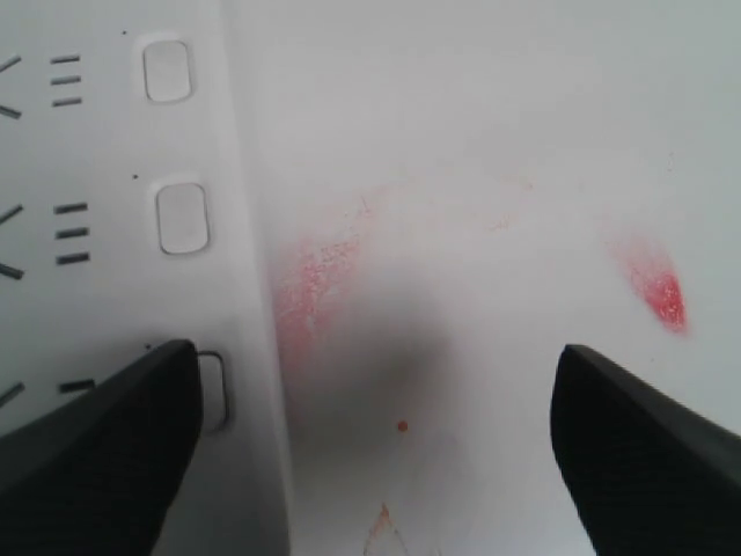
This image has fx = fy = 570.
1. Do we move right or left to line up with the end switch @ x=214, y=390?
left
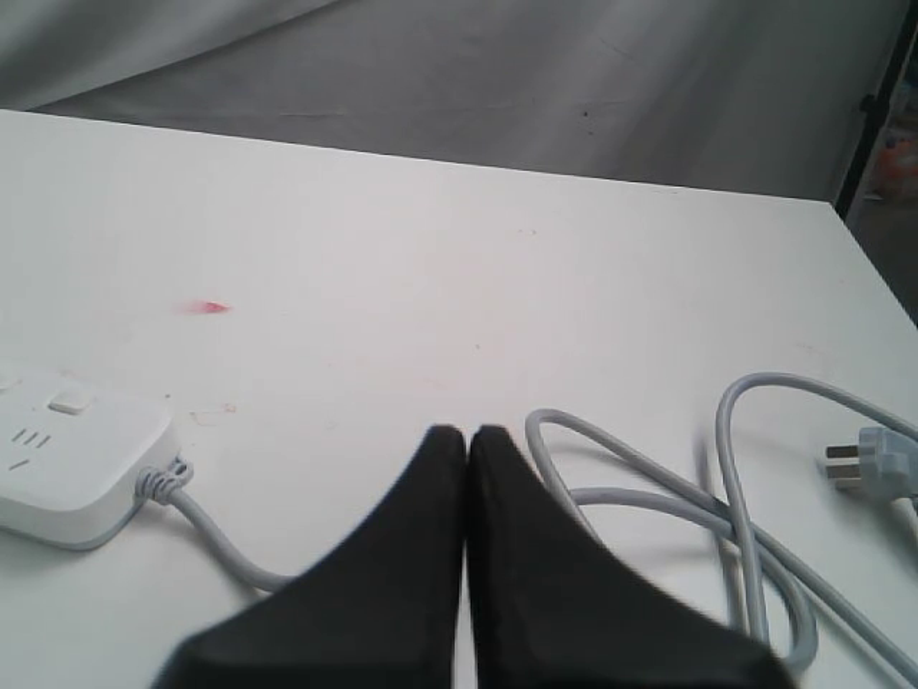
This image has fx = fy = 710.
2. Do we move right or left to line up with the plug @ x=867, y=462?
right
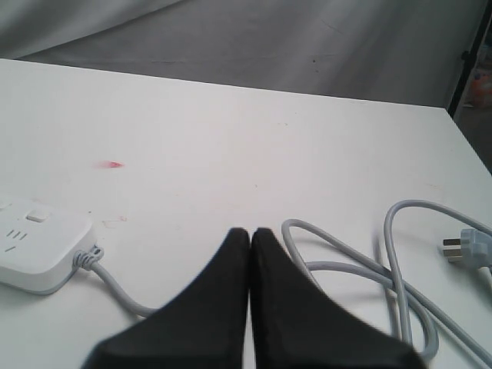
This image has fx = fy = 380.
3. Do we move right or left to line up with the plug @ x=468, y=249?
right
